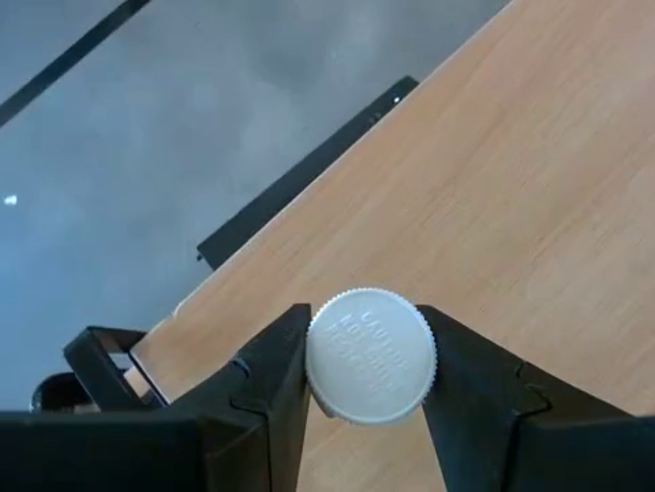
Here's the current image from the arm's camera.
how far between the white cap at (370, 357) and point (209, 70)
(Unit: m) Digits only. 1.497
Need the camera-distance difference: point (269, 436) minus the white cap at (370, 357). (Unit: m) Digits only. -0.032
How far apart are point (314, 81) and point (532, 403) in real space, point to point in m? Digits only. 1.381
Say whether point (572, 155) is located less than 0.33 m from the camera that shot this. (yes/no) Yes
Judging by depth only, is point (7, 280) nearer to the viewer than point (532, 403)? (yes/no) No
